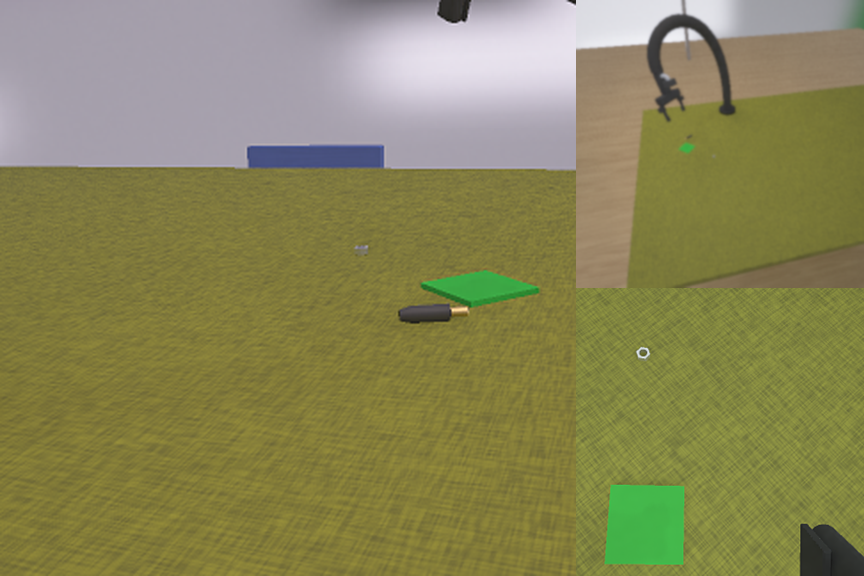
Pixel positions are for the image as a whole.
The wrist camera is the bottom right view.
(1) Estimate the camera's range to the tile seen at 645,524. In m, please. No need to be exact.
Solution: 0.28 m, roughly.
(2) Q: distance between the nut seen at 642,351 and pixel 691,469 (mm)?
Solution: Estimated: 104 mm.
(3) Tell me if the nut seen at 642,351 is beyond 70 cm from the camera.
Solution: no
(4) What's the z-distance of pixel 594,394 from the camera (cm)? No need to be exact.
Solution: Around 30 cm.
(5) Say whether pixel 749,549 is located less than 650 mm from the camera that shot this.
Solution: yes
